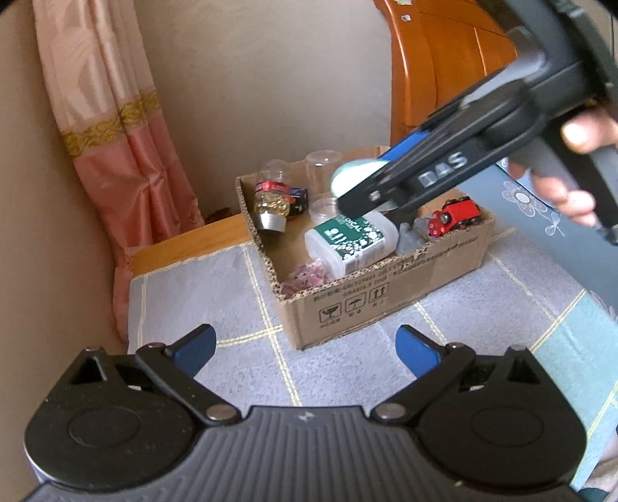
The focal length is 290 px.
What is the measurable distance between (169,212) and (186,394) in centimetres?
62.1

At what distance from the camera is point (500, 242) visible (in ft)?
1.129

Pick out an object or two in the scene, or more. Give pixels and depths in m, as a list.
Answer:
- cardboard box (386, 304): 0.266 m

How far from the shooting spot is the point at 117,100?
0.390 m

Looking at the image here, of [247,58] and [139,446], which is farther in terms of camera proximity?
[247,58]

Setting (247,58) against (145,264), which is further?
(247,58)

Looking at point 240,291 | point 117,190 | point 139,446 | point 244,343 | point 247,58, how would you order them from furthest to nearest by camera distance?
point 247,58 > point 117,190 > point 240,291 > point 244,343 > point 139,446

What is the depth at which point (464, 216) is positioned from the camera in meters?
0.245

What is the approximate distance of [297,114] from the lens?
83.6 cm

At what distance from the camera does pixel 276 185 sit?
0.335 m

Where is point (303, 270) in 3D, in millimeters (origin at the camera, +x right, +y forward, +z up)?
(-2, 298, -11)

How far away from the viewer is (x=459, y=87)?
0.710 m

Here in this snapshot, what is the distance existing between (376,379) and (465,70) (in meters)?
0.975

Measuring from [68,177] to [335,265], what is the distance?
0.573 m

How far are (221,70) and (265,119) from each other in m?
0.216

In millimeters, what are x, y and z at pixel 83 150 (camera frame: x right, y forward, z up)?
(-435, 408, 215)

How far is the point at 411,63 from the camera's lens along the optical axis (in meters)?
0.645

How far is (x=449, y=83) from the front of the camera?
0.698 m
